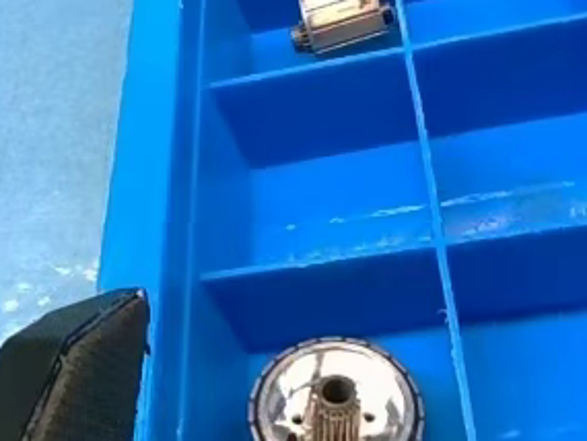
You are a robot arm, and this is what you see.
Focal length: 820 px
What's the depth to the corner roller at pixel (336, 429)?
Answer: Measured from the camera, the corner roller at pixel (336, 429) is 6.4 in away.
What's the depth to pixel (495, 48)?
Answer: Measured from the camera, pixel (495, 48) is 7.9 in away.
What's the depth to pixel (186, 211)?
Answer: Measured from the camera, pixel (186, 211) is 6.9 in away.
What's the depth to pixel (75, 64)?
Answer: Measured from the camera, pixel (75, 64) is 11.4 in away.
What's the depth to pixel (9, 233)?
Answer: Measured from the camera, pixel (9, 233) is 10.1 in away.
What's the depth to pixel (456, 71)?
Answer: Measured from the camera, pixel (456, 71) is 8.1 in away.
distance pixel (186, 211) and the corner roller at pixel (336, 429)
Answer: The real-world distance between pixel (186, 211) and the corner roller at pixel (336, 429) is approximately 2.2 in.
